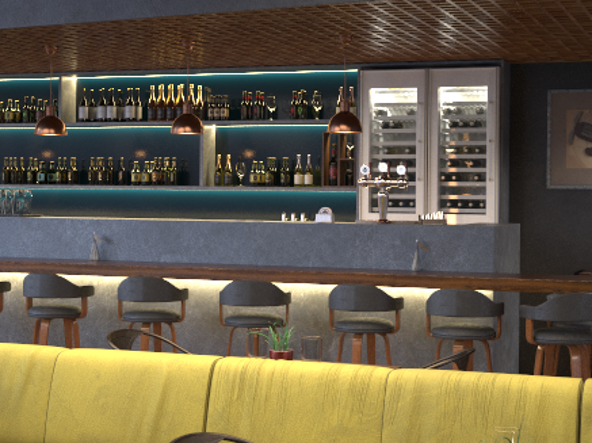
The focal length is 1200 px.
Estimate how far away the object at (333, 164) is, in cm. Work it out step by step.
Opposite edges: (333, 142), (333, 186)
Real size ≈ 37.6 cm
Apparent size = 186 - 142 = 44 px
Distance from the camera = focal length × real size / apparent size = 1200 × 37.6 / 44 = 1025.5 cm
